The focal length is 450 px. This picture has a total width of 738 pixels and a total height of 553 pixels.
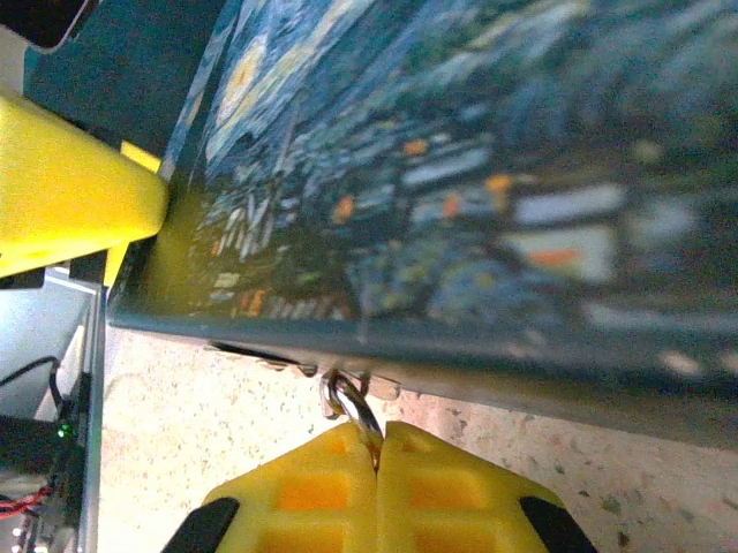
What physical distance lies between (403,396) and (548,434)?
0.046 m

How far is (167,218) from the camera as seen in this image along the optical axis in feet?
0.385

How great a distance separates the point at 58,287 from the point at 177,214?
67.5 centimetres

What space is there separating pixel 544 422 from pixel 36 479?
0.446m

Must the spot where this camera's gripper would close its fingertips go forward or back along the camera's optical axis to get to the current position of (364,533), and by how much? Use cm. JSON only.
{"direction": "back", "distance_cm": 3.7}

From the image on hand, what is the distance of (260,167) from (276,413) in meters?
0.133

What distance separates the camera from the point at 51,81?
1.817 ft

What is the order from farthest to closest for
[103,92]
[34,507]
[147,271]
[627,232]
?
[103,92] → [34,507] → [147,271] → [627,232]

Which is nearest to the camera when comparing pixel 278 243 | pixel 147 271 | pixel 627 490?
pixel 278 243

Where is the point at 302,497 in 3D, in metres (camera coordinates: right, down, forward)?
(-0.011, 0.035, 0.073)

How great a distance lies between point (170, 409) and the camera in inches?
10.91

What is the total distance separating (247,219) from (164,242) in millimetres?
50

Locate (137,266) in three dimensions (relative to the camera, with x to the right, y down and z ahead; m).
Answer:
(-0.064, -0.004, 0.123)

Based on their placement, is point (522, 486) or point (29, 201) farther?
point (29, 201)

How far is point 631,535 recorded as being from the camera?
0.081 meters

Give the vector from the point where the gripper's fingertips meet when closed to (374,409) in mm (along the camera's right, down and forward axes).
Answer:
(0, 6, 49)

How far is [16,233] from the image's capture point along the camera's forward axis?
96mm

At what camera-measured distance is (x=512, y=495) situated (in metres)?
0.063

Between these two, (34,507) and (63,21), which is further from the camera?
(34,507)

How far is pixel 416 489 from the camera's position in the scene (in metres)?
0.070

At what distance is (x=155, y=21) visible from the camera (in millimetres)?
575

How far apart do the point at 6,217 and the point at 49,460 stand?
1.275ft

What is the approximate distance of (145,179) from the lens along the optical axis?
112 mm

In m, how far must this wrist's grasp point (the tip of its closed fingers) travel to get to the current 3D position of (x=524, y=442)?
0.035

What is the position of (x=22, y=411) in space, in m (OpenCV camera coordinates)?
(-0.537, 0.202, 0.688)

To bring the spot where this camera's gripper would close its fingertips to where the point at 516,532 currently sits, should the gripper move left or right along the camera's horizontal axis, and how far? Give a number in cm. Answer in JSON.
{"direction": "right", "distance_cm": 1.7}
